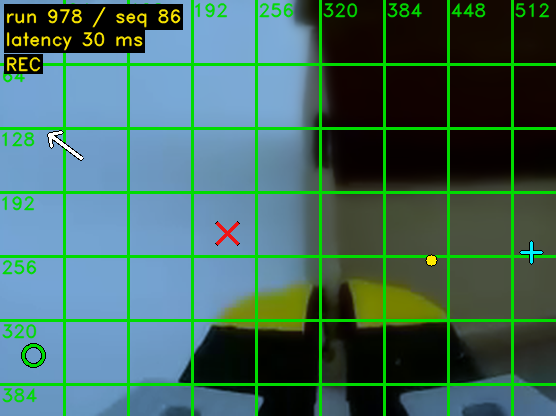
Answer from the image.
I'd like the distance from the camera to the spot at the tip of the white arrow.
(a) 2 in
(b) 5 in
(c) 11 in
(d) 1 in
c
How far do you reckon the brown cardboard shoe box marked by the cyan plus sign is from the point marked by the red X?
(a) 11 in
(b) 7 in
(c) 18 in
b
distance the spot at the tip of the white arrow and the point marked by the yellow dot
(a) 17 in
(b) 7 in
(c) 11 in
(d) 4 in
c
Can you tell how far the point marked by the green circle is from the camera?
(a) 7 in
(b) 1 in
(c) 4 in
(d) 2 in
a
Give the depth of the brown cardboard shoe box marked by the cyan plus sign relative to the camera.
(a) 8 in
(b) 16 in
a
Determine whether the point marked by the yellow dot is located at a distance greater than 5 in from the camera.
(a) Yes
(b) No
a
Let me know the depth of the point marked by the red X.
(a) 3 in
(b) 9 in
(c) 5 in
b
